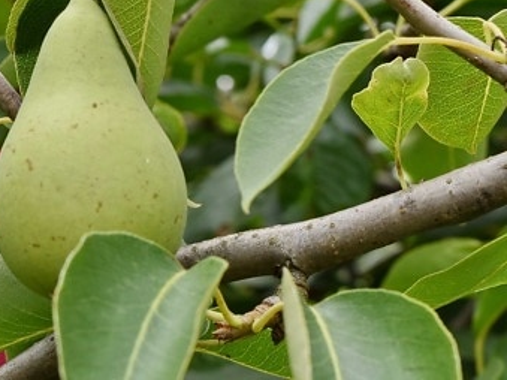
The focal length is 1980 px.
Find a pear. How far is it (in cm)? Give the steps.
Pixel: (83, 153)
Endpoints: (47, 293), (97, 6)
Span in pixels = sqrt((97 - 47)**2 + (293 - 6)**2) = 291 px
Physical span ~ 8.3 cm
Depth = focal length * physical span / span in pixels = 1980 * 8.3 / 291 = 56.5 cm
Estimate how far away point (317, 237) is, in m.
0.627
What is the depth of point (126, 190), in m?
0.558
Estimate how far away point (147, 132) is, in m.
0.576
